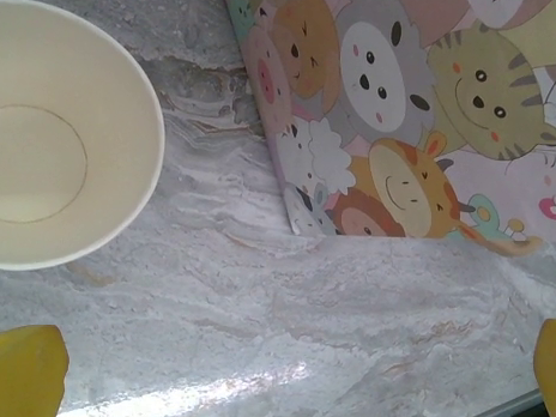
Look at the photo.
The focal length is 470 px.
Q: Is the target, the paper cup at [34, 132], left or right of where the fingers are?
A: Left.
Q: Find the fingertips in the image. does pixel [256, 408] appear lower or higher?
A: Lower.
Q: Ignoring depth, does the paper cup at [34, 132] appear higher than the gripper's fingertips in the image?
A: Yes.
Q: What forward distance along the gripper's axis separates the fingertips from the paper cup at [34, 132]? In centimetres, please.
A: About 15.8 cm.
